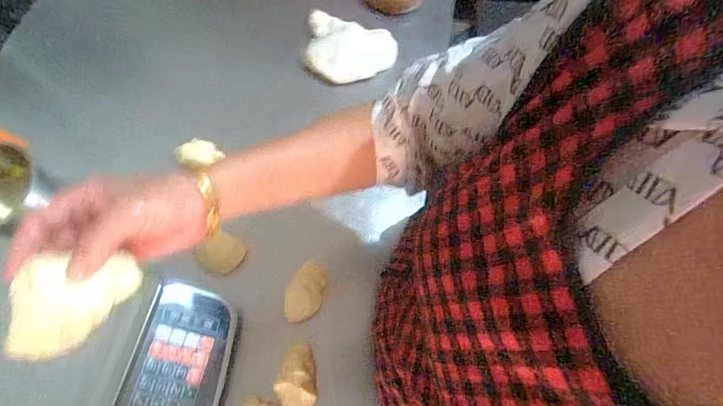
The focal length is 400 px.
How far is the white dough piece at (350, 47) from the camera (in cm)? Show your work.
Endpoints: (305, 47), (398, 47)
Actual size ≈ 15.7 cm
Apparent size = 398 - 305 = 93 px
Distance = focal length * actual size / apparent size = 400 * 15.7 / 93 = 67.5 cm
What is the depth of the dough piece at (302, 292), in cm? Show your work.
Endpoints: (312, 261), (293, 323)
Actual size ≈ 8.4 cm
Apparent size = sqrt((312 - 293)^2 + (323 - 261)^2) = 65 px
Distance = focal length * actual size / apparent size = 400 * 8.4 / 65 = 51.7 cm
